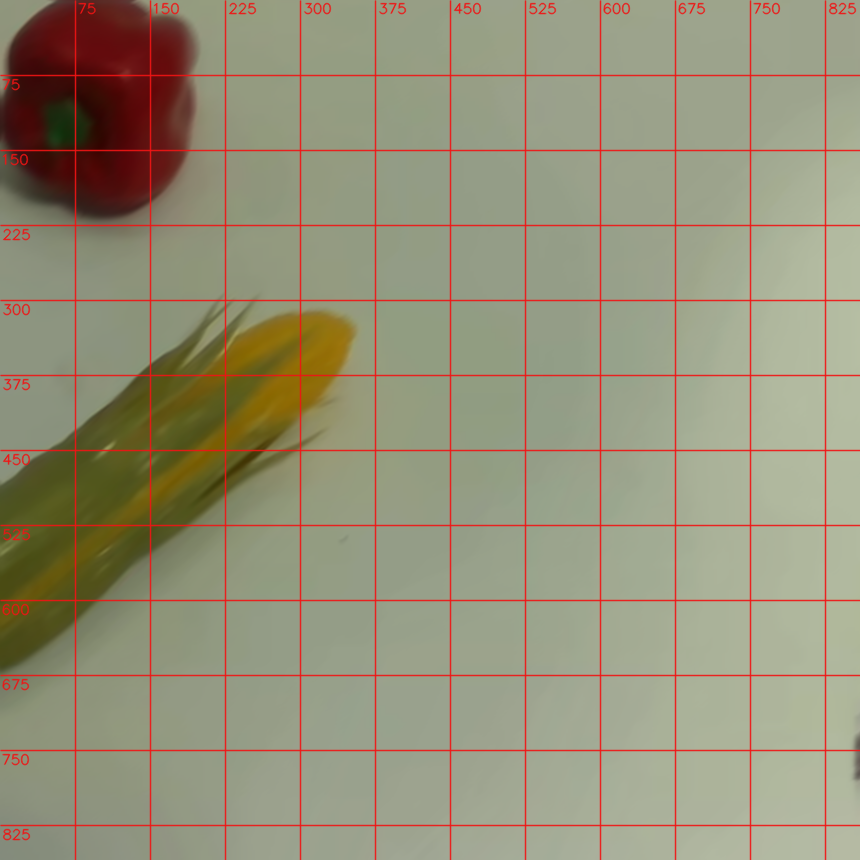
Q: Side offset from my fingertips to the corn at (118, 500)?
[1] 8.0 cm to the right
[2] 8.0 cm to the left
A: 2
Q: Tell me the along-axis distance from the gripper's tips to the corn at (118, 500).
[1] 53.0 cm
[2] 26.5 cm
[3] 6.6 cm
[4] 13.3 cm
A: 2
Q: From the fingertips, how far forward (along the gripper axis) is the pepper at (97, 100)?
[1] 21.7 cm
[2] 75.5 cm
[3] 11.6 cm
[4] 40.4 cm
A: 4
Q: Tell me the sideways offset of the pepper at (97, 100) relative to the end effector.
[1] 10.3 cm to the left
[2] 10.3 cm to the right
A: 1
